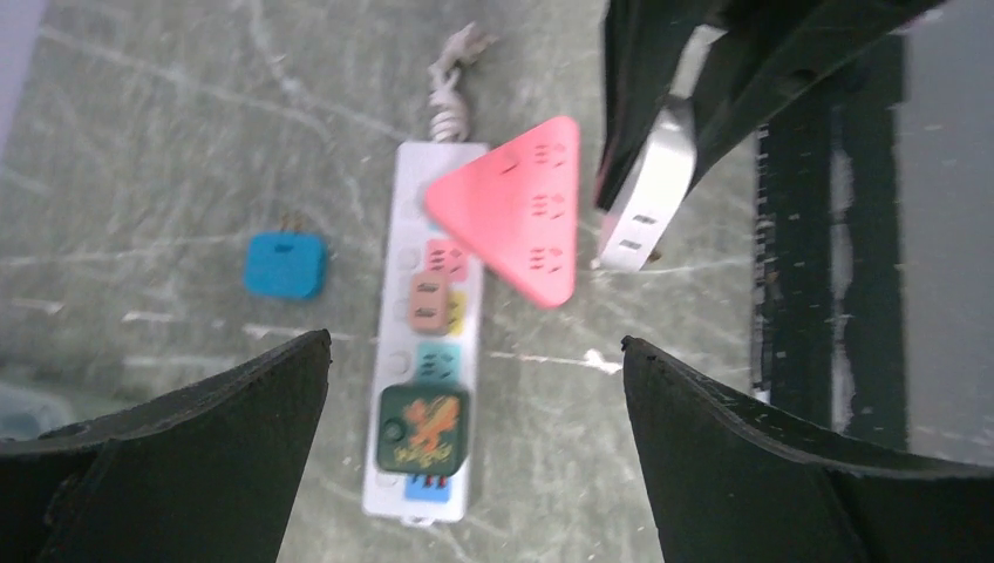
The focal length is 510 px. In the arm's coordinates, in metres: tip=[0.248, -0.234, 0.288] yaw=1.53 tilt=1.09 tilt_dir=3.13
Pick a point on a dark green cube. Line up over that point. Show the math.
Dark green cube: pixel (422, 434)
Where the gripper would land: (511, 374)
Gap right in the picture ≈ -0.054 m
Gap up in the picture ≈ -0.042 m
Picture right, in the arm's axes = (cos(yaw), sin(yaw)) = (cos(1.53), sin(1.53)) = (0.041, 0.999)
Picture up, in the arm's axes = (-sin(yaw), cos(yaw)) = (-0.999, 0.041)
Move = gap right × picture right + gap up × picture up = -0.054 × (0.041, 0.999) + (-0.042) × (-0.999, 0.041) = (0.040, -0.056) m
Target = tip + move = (0.248, -0.234) + (0.040, -0.056) = (0.288, -0.290) m
Length of the move = √(0.040² + (-0.056)²) = 0.069 m
Lined up to begin with (within 0.02 m)? 0.069 ≥ 0.02, so no
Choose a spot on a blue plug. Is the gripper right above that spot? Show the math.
Blue plug: pixel (287, 255)
Where the gripper would land: (511, 374)
Gap right in the picture ≈ -0.191 m
Gap up in the picture ≈ 0.099 m
Picture right, in the arm's axes = (cos(yaw), sin(yaw)) = (cos(1.53), sin(1.53)) = (0.041, 0.999)
Picture up, in the arm's axes = (-sin(yaw), cos(yaw)) = (-0.999, 0.041)
Move = gap right × picture right + gap up × picture up = -0.191 × (0.041, 0.999) + 0.099 × (-0.999, 0.041) = (-0.107, -0.187) m
Target = tip + move = (0.248, -0.234) + (-0.107, -0.187) = (0.141, -0.421) m
Length of the move = √((-0.107)² + (-0.187)²) = 0.215 m
Lined up (within 0.02 m)? 0.215 ≥ 0.02, so no
